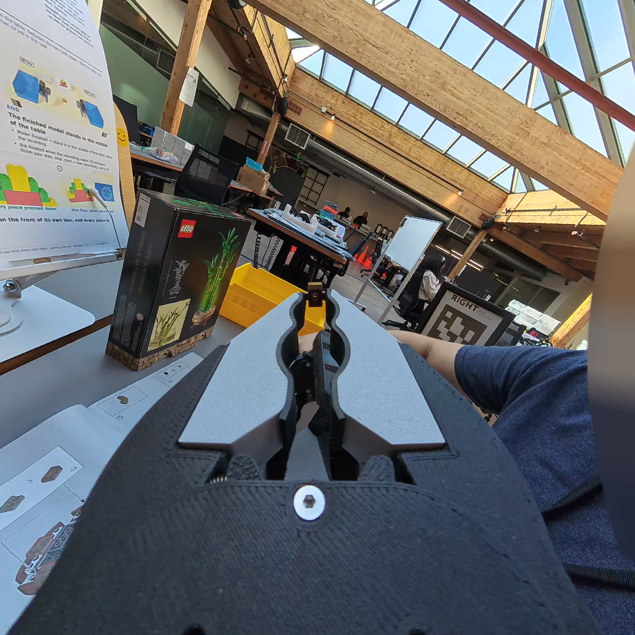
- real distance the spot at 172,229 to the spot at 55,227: 0.141 m.
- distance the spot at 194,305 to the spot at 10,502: 0.300 m.
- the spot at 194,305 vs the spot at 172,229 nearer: The spot at 172,229.
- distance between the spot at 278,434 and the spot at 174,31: 7.524 m.
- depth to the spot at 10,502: 0.237 m.
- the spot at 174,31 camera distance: 4.833 m.
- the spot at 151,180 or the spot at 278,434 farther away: The spot at 151,180.
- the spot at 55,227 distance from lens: 0.329 m.
